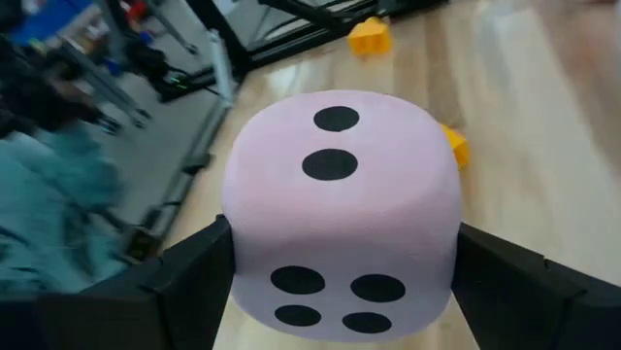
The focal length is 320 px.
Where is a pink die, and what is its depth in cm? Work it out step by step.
Pixel: (342, 194)
Opposite edges: (226, 216), (460, 216)
Apparent size = 460 − 226 = 234 px
True size ≈ 6.9 cm
Distance = focal length × true size ÷ apparent size = 320 × 6.9 ÷ 234 = 9.4 cm
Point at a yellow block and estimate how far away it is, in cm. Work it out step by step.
Pixel: (370, 40)
Opposite edges: (349, 42), (388, 32)
Apparent size = √((388 − 349)² + (42 − 32)²) = 40 px
True size ≈ 6.4 cm
Distance = focal length × true size ÷ apparent size = 320 × 6.4 ÷ 40 = 51.2 cm
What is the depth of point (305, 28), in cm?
63.5
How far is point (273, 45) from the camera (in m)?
0.669
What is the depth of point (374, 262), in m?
0.088
